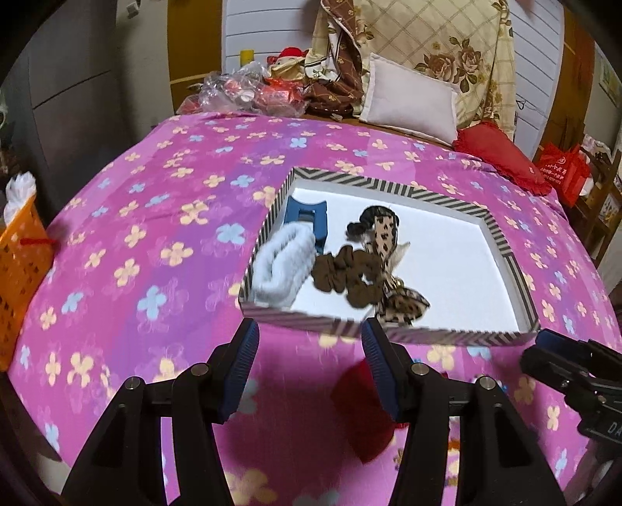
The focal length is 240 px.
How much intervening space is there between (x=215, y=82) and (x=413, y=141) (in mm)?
674

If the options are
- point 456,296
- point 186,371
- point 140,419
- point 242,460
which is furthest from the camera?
point 456,296

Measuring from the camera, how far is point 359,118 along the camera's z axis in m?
0.761

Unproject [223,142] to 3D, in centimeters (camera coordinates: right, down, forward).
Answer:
(-20.2, -27.4, 47.5)

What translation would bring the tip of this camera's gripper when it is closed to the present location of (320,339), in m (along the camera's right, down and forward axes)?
(0.009, 0.034, 0.072)

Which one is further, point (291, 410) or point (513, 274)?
point (513, 274)

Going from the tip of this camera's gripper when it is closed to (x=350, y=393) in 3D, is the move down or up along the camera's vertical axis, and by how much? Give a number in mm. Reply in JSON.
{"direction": "down", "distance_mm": 64}

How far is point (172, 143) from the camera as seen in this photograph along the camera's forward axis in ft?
1.510

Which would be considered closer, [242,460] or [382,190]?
[242,460]

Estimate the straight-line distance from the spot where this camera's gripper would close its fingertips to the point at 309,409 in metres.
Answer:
0.086

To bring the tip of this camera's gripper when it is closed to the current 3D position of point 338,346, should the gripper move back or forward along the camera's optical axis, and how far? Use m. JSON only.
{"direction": "forward", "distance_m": 0.069}

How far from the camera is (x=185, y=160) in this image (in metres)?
0.415

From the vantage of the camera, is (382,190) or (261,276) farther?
(382,190)

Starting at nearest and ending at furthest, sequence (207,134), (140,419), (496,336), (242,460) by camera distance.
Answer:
(140,419) → (242,460) → (496,336) → (207,134)

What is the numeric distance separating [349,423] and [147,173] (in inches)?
21.10

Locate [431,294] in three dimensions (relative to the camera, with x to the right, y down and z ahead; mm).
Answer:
(132, 37, 239)

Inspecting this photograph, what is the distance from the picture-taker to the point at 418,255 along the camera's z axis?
0.905 ft

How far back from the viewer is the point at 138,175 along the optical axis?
0.382m

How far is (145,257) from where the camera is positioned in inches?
9.68

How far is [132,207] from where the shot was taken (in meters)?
0.310

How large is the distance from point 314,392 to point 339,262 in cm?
11.8

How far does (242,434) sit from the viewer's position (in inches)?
5.62

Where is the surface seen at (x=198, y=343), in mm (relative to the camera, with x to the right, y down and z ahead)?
(-101, 73, 188)

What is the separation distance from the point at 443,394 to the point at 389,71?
1.086m

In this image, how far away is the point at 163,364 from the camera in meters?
0.170

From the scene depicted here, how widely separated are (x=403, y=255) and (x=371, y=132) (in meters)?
0.470

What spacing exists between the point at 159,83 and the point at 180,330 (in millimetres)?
1483
